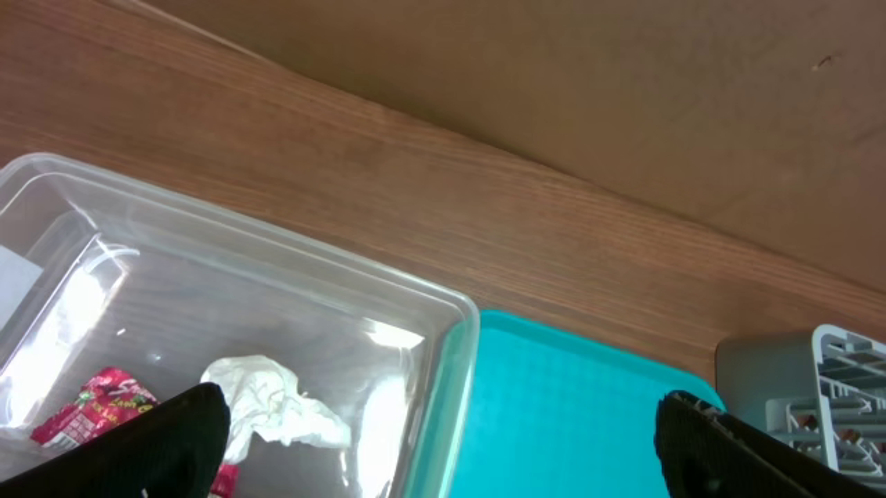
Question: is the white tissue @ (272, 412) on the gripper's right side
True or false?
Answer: false

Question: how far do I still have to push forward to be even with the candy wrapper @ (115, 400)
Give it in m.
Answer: 0.157 metres along the approach axis.

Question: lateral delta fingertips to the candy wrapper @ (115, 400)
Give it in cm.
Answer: Best guess: 22.5 centimetres to the left.

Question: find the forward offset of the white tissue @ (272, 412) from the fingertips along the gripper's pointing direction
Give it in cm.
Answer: That'd be 16.0 centimetres.

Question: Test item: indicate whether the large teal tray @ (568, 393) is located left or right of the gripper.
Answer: That's right.

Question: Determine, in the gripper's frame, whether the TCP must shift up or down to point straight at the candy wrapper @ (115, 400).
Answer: To aim directly at the candy wrapper @ (115, 400), the end effector must shift, in its own frame, down.

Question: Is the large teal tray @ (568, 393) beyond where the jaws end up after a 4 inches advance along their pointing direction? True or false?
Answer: true

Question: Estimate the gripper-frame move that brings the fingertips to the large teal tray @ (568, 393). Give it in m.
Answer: Move the gripper 0.118 metres to the right, 0.238 metres down and 0.253 metres forward.

